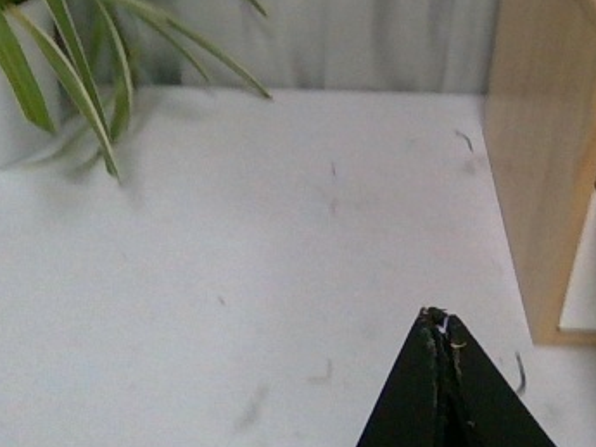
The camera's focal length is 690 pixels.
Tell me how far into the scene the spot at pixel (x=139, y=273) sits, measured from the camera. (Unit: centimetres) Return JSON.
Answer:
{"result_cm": 47.2}
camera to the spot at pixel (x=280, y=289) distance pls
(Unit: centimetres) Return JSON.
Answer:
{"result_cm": 45.7}
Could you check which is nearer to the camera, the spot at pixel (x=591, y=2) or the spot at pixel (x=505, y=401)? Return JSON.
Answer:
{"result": "spot at pixel (x=505, y=401)"}
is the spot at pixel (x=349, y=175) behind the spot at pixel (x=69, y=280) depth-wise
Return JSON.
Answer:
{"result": true}
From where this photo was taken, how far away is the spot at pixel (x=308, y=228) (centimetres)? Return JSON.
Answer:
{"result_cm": 50.8}
